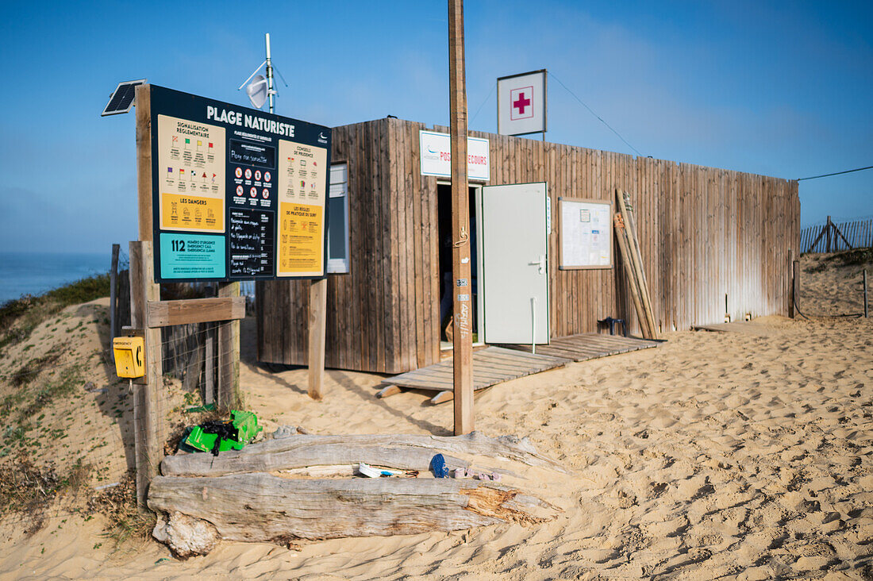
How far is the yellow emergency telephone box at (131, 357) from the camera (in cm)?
457.0
